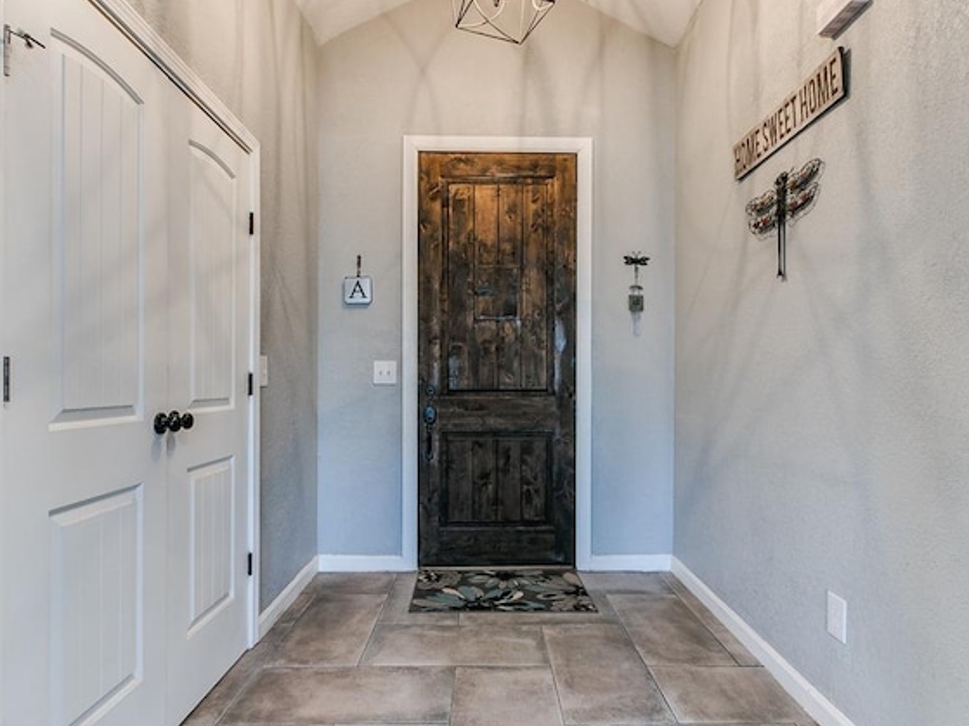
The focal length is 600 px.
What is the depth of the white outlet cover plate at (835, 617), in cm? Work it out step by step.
Edges: (836, 593), (836, 640)
Physical size ≈ 14.0 cm
Apparent size = 640 − 593 = 47 px
Distance = focal length × physical size ÷ apparent size = 600 × 14.0 ÷ 47 = 178.7 cm
